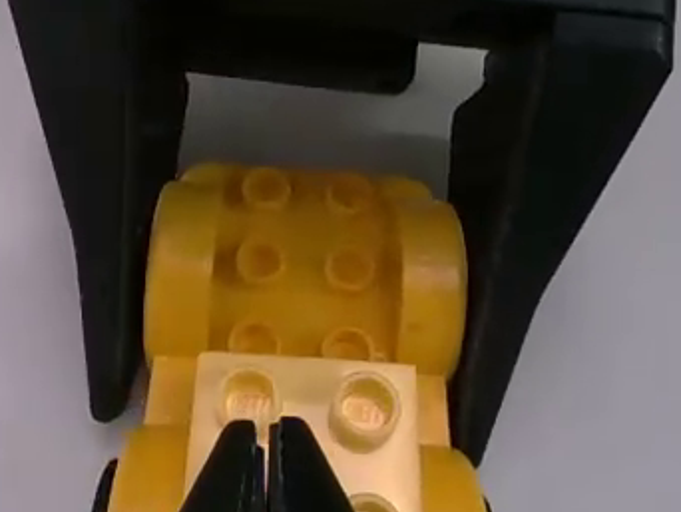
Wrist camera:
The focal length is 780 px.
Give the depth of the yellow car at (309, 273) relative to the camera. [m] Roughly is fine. Looking through the camera, the yellow car at (309, 273) is about 0.13 m away.
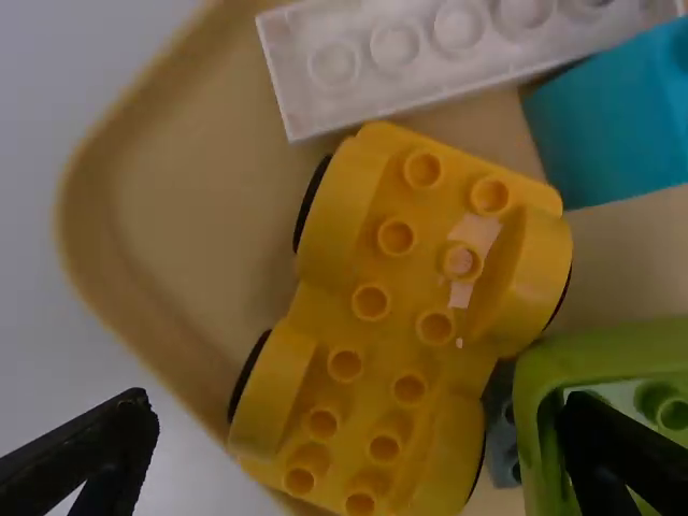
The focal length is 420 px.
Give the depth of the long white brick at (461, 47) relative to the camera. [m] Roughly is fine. Looking through the camera, the long white brick at (461, 47) is about 0.10 m away.
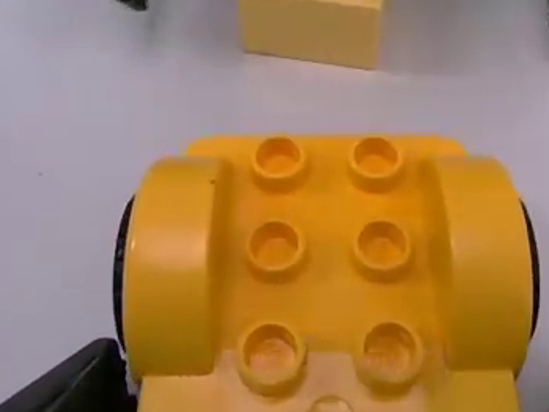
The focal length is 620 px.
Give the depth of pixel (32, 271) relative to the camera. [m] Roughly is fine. Looking through the camera, pixel (32, 271) is about 0.12 m away.
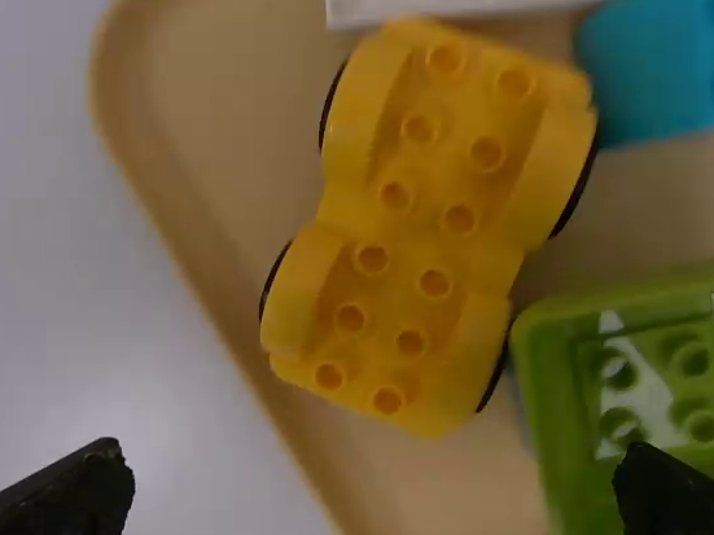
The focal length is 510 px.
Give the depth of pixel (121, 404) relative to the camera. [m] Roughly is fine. Looking through the camera, pixel (121, 404) is about 0.17 m away.
